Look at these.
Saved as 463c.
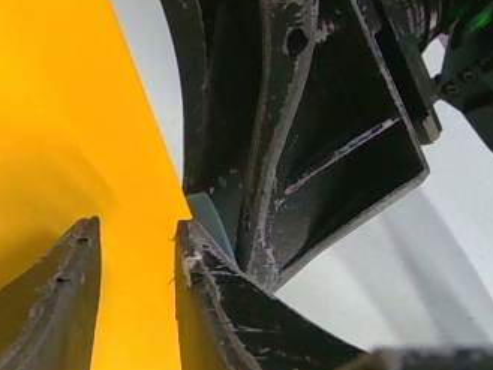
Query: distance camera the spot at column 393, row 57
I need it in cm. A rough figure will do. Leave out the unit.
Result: 22
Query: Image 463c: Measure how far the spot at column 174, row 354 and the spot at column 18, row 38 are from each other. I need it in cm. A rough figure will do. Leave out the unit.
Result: 8
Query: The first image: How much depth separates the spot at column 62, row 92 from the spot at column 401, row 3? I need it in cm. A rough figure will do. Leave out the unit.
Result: 8
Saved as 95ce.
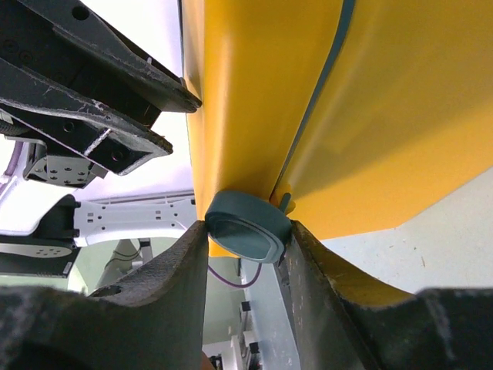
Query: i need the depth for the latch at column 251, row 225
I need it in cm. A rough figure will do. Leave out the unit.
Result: 13
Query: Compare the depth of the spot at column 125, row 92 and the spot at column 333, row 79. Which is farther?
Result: spot at column 125, row 92
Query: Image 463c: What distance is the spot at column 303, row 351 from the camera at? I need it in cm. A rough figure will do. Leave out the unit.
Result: 8
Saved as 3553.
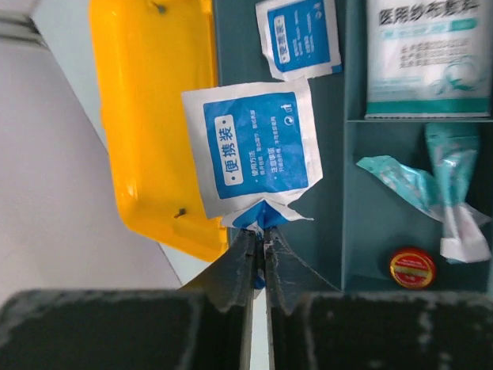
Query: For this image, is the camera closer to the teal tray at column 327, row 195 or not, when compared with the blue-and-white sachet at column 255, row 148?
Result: no
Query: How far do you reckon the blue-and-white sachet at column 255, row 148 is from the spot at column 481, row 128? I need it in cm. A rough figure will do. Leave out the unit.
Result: 12
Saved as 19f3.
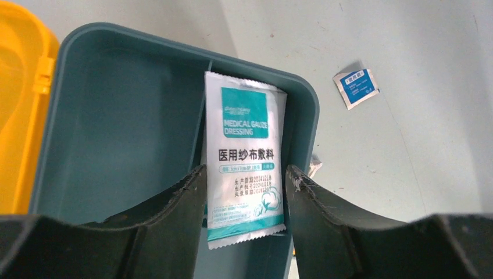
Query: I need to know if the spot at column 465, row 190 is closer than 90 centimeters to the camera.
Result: yes
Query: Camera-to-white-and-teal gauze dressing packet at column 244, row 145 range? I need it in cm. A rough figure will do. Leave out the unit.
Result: 16
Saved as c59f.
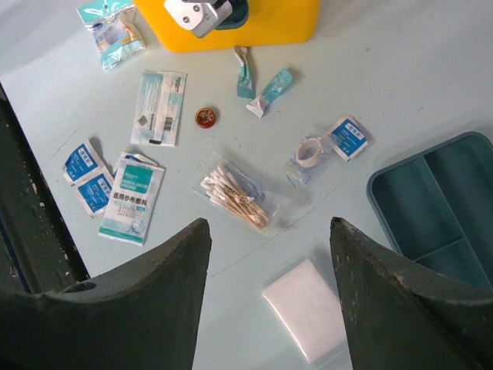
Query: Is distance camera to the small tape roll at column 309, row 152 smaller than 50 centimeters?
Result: yes
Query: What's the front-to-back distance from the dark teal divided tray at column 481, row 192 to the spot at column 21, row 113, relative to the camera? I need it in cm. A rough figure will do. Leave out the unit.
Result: 10
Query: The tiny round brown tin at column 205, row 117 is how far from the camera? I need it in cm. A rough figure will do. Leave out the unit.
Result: 43
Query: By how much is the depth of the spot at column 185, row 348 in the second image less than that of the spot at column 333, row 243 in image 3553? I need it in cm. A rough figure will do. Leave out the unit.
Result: 13
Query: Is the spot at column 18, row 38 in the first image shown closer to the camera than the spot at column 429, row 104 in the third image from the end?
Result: yes
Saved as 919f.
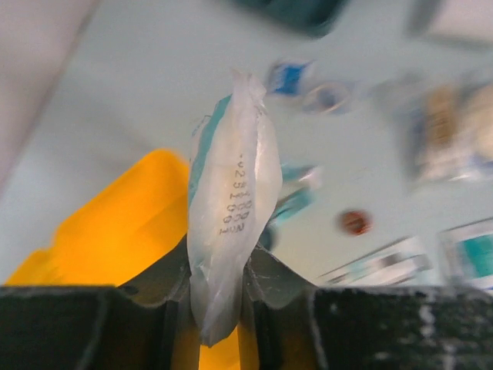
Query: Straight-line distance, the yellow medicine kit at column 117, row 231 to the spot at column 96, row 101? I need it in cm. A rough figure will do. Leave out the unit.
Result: 21
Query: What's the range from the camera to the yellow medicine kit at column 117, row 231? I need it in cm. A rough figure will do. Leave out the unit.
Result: 39
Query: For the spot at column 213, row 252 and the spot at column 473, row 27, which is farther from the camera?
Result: spot at column 473, row 27
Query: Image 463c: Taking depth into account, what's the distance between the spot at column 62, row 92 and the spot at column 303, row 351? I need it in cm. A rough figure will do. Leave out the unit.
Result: 10
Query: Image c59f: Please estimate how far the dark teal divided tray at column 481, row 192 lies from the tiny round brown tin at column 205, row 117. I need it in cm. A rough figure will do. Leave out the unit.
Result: 35
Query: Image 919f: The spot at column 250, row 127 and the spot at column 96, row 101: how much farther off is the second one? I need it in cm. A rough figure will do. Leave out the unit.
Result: 38
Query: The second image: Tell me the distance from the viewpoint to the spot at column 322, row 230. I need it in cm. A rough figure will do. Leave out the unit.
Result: 21
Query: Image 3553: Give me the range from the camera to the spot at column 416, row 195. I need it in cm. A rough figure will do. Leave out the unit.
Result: 18
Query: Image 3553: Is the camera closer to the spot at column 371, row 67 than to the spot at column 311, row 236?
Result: yes
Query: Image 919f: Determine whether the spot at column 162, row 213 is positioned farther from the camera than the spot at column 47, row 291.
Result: yes
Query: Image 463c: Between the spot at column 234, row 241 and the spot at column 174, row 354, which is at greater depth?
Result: spot at column 234, row 241
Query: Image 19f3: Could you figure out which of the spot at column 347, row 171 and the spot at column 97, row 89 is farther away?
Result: spot at column 347, row 171
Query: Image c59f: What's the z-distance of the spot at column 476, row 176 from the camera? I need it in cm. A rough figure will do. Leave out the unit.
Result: 38
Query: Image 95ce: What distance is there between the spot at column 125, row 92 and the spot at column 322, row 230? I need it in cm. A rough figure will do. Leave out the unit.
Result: 15
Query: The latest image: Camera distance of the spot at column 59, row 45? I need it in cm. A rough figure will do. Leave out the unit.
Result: 48
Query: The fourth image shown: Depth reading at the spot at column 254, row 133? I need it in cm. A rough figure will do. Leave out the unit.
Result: 17
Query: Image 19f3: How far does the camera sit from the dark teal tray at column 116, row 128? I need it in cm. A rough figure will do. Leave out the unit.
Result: 16
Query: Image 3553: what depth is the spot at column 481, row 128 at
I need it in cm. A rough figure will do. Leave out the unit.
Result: 17
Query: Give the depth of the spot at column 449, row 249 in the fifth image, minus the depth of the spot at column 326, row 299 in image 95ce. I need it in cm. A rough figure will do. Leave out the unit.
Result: 29
